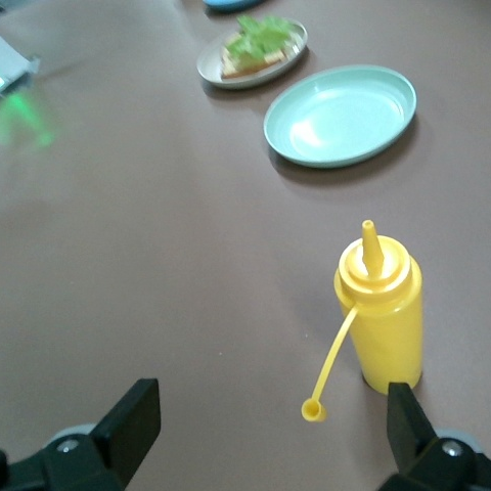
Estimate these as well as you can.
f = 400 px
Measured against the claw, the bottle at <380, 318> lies right.
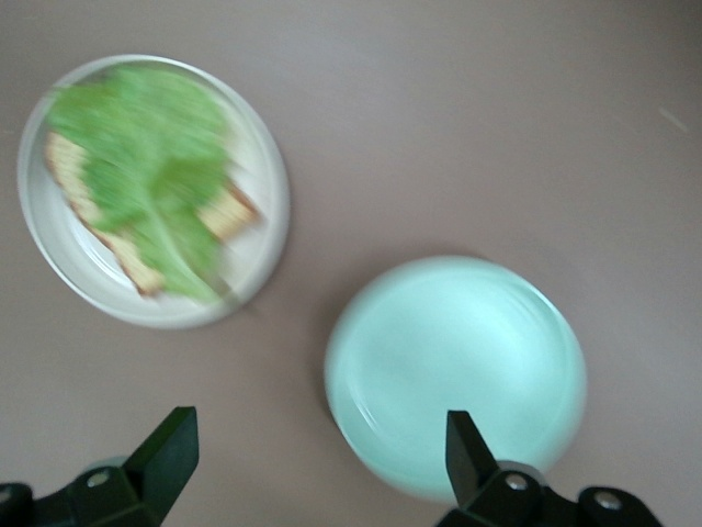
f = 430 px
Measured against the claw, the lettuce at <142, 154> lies left.
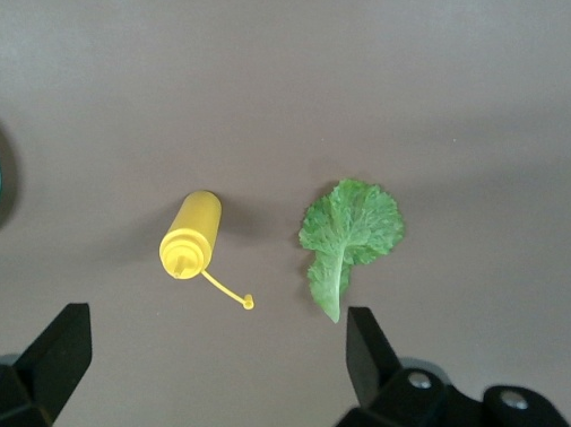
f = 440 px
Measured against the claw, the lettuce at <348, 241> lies right.
